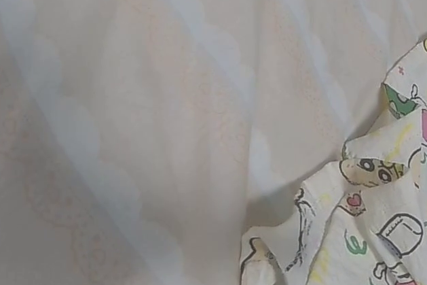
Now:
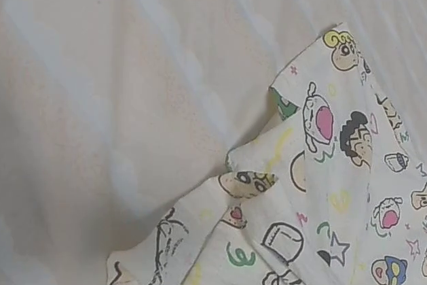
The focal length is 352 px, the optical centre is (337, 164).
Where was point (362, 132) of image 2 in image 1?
out of view
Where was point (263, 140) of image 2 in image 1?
[382, 133]
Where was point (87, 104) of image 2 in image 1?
[227, 73]
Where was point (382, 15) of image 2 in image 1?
out of view
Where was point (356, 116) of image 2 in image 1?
out of view
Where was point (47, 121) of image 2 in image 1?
[187, 83]
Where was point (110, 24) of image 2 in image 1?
out of view
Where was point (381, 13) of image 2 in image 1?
out of view
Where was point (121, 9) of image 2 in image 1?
out of view
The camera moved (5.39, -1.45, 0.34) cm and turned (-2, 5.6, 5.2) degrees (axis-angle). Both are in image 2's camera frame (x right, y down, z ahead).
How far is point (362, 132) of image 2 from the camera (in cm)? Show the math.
In image 1: out of view, so can't triangulate
Estimated depth ≈ 33.8 cm
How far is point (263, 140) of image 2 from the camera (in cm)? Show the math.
In image 1: (382, 133)
Lens distortion: small
Without the rotation = (382, 133) rotated by (2, -5.6, -5.2) degrees = (344, 118)
Disparity in x = 344 − 263 = 81 px
Pixels from centre = 344 − 337 = 7 px
Depth = (focal length × move right − pixels from centre × move ahead) ÷ disparity = (352 × 5.39 − 7 × 0.34) ÷ 81 = (1897.28 − 2.38) ÷ 81 = 1894.9 ÷ 81 = 23.4 cm
